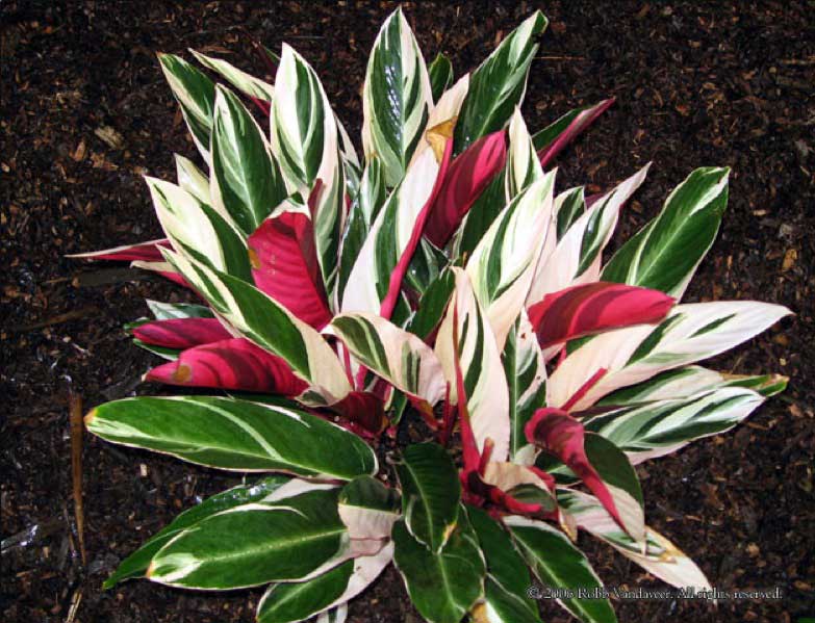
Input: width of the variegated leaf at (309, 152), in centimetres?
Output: Around 5.8 centimetres.
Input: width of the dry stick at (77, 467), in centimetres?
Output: Around 1.1 centimetres.
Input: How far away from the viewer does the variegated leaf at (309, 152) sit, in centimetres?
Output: Around 121.8 centimetres.
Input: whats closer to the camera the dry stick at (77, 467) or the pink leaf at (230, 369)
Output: The pink leaf.
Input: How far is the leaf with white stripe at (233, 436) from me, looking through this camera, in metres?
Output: Around 1.049 metres.
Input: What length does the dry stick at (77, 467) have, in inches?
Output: Around 6.7 inches.
